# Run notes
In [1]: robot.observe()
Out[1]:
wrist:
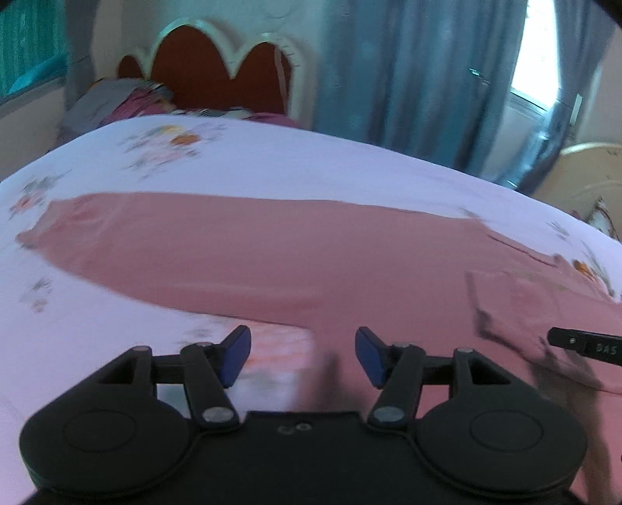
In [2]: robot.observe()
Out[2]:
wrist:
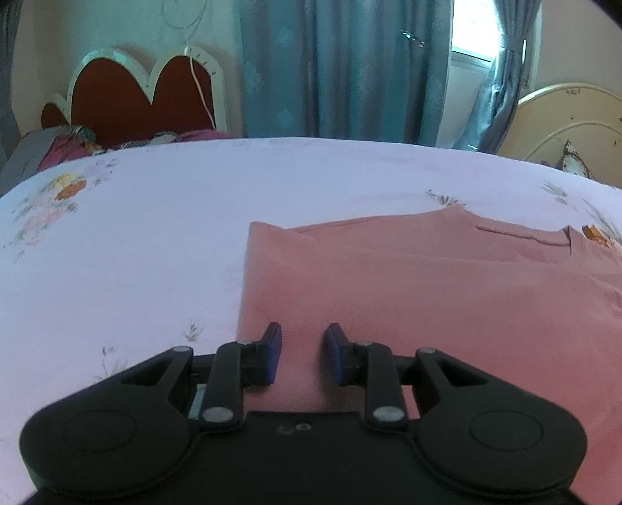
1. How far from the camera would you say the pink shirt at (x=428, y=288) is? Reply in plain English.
Close to 0.182 m.
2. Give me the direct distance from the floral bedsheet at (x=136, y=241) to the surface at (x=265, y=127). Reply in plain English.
~1.082 m
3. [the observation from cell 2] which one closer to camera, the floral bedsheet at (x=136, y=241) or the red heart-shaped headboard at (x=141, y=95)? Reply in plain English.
That's the floral bedsheet.
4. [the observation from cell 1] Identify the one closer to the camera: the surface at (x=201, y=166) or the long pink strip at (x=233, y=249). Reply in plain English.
Going with the long pink strip at (x=233, y=249).
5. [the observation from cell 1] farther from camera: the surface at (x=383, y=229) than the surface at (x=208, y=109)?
No
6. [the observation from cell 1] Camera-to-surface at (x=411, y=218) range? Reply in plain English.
Maybe 0.347 m.
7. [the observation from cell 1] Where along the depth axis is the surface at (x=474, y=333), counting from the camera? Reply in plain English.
0.223 m from the camera.
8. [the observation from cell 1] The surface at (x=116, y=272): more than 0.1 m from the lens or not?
Yes
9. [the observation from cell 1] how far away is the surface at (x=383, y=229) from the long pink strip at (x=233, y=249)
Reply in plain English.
Roughly 0.165 m in a straight line.
